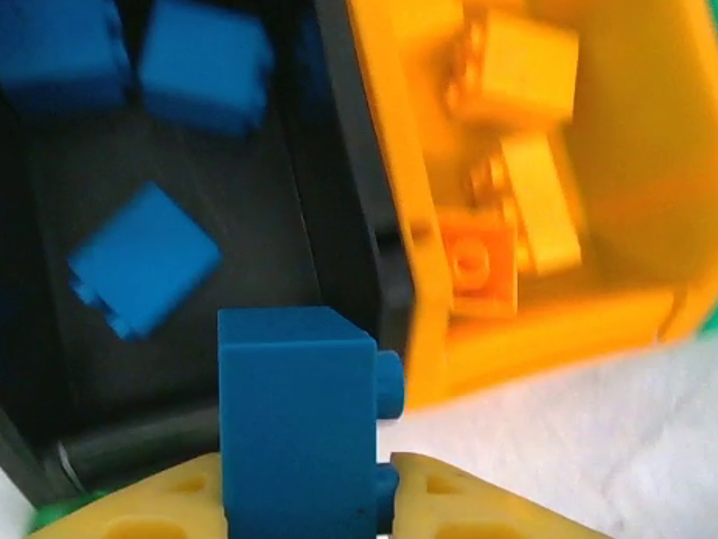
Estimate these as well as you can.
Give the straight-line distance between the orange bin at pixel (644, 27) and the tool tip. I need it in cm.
20.6 centimeters
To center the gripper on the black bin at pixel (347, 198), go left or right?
Right
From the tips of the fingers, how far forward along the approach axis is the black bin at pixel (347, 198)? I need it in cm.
10.1 centimeters
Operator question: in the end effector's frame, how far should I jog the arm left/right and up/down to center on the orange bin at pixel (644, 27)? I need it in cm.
11.8 centimeters right / 5.3 centimeters up
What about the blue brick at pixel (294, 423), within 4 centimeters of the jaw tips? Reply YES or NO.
YES
